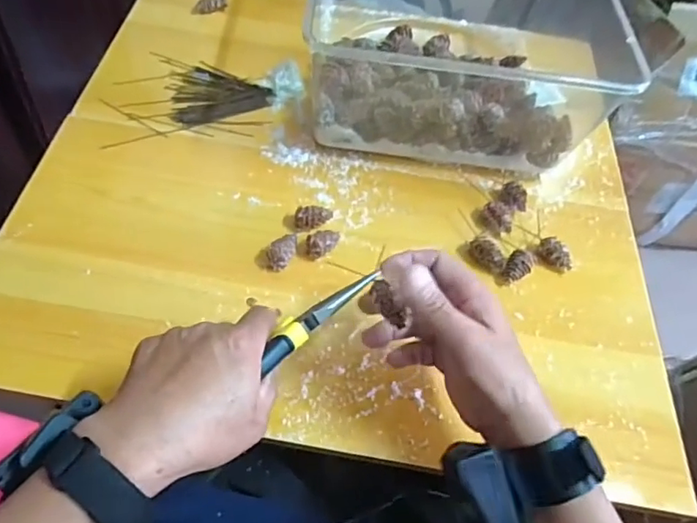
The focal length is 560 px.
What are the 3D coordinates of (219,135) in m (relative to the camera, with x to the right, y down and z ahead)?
(-0.136, -0.133, 0.574)

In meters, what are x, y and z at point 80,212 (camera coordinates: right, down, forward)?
(-0.248, -0.045, 0.496)

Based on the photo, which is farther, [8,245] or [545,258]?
[545,258]

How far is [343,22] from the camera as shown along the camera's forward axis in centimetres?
70.2

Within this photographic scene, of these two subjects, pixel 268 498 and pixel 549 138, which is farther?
pixel 549 138

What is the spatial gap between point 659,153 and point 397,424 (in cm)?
81.6

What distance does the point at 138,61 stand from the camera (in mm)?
619

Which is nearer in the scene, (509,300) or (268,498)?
(268,498)

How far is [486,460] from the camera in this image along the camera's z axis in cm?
34.8

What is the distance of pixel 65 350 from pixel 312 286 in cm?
21.0

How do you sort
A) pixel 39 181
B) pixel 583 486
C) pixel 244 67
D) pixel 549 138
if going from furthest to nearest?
pixel 244 67, pixel 549 138, pixel 39 181, pixel 583 486

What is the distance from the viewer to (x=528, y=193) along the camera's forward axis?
60.4cm

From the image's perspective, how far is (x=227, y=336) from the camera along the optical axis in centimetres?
34.2

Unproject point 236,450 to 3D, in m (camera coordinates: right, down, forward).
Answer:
(-0.065, 0.109, 0.320)

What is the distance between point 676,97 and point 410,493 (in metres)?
0.79

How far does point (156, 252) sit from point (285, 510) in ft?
0.81

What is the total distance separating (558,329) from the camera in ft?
1.69

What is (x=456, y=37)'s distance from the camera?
2.378 feet

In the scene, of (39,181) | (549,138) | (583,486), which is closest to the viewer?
(583,486)

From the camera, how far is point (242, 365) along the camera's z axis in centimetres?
32.8

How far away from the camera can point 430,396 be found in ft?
1.51

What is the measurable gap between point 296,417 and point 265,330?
10.2 cm

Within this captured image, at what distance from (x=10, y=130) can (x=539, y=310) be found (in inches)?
31.60
